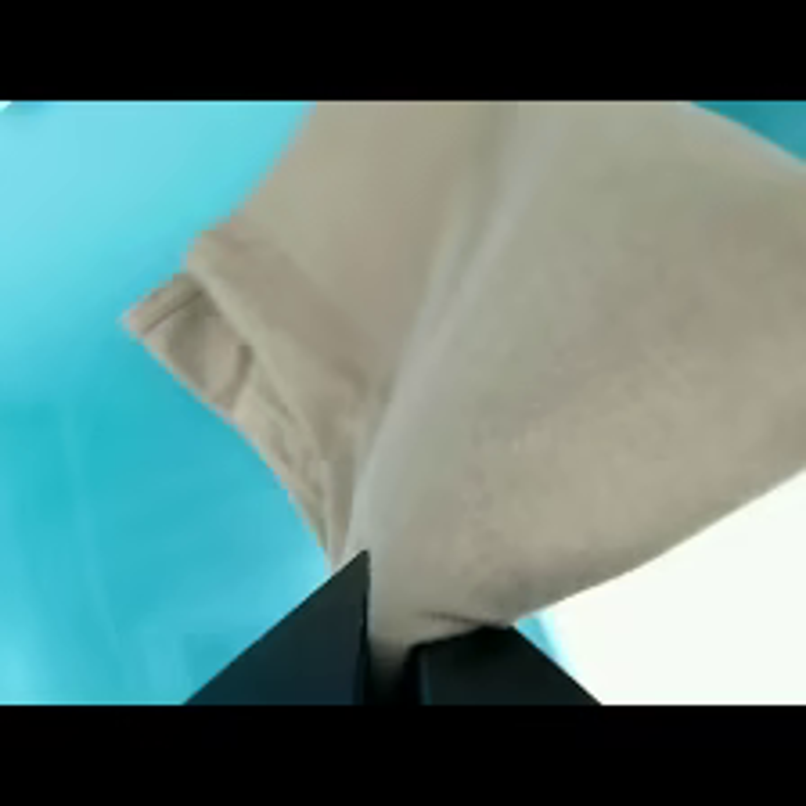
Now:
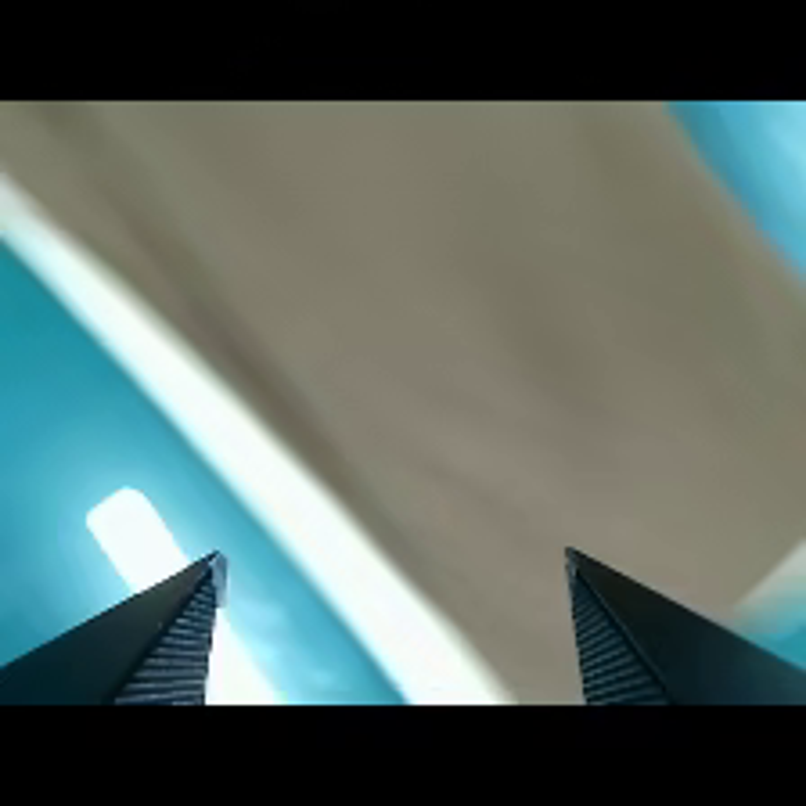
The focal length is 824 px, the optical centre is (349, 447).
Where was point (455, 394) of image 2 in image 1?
out of view
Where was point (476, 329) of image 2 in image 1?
out of view
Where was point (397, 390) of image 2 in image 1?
out of view
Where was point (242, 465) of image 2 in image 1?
out of view
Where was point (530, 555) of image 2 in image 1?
out of view
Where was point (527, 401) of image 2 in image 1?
out of view
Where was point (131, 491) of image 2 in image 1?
out of view
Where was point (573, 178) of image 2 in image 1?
out of view
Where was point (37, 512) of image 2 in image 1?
out of view
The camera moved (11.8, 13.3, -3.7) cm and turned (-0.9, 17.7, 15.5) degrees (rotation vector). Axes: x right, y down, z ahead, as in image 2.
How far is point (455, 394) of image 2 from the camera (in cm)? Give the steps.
Match in image 1: out of view, so can't triangulate
Depth ≈ 35.5 cm
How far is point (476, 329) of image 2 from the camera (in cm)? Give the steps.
Match in image 1: out of view, so can't triangulate
Depth ≈ 35.4 cm
